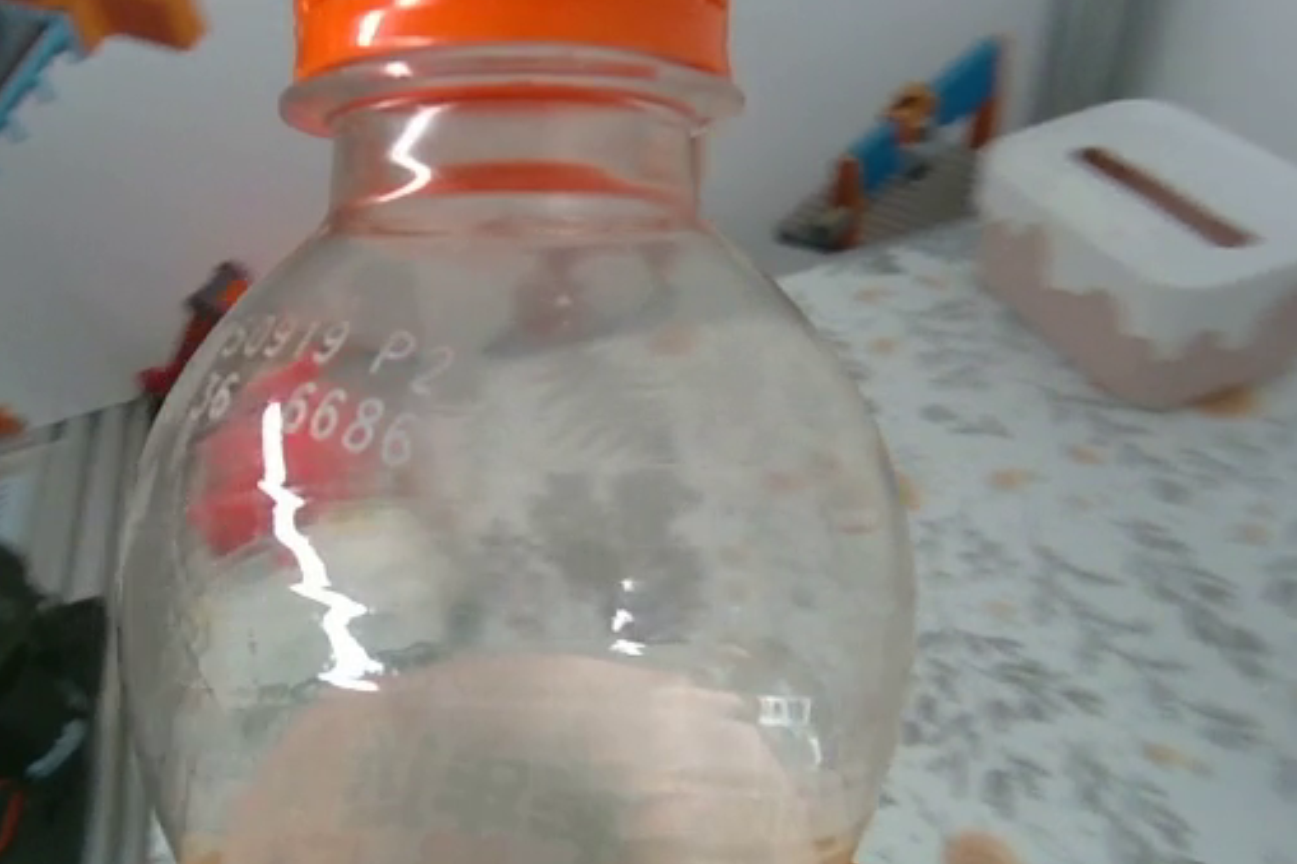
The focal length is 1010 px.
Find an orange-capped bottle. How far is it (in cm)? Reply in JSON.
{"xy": [513, 651], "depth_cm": 5.3}
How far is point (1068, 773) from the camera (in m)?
0.44
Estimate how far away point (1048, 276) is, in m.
0.60
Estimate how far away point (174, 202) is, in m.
0.69
